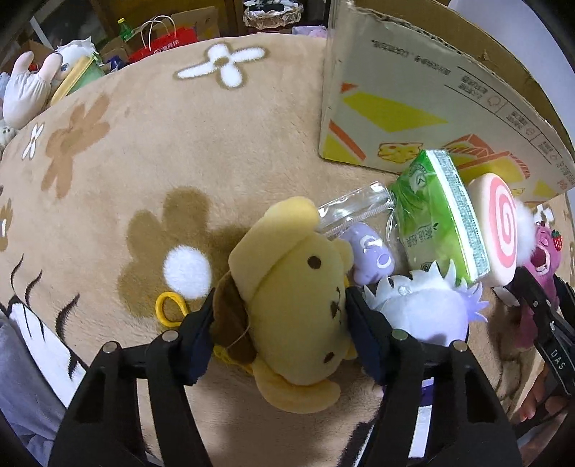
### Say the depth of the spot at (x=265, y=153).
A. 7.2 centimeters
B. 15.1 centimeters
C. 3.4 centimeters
B

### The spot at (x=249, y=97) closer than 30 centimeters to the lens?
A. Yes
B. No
A

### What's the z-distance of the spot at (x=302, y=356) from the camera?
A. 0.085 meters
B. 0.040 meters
A

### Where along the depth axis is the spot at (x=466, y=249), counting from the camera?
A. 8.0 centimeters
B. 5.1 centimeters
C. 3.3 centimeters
A

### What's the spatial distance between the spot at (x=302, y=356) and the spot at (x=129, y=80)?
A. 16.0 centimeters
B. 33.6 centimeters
B

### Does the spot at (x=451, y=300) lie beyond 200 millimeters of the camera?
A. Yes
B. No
B

